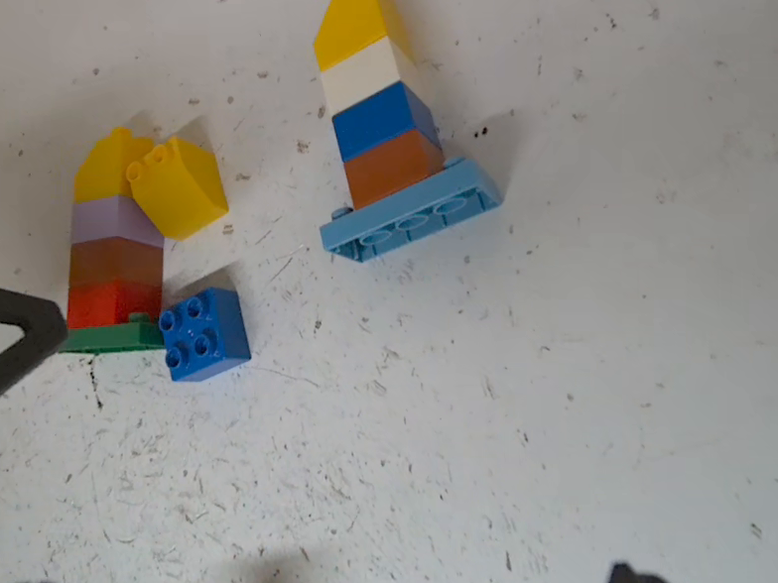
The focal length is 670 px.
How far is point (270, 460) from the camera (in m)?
0.29
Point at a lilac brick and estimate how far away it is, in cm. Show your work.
Location: (109, 216)
Endpoints: (72, 218), (149, 220)
Size in pixels = sqrt((149 - 72)^2 + (220 - 218)^2) = 77 px
Real size: about 3.8 cm
Distance from the camera = focal length * real size / size in pixels = 670 * 3.8 / 77 = 33.1 cm
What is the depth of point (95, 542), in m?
0.33
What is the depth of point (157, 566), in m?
0.31
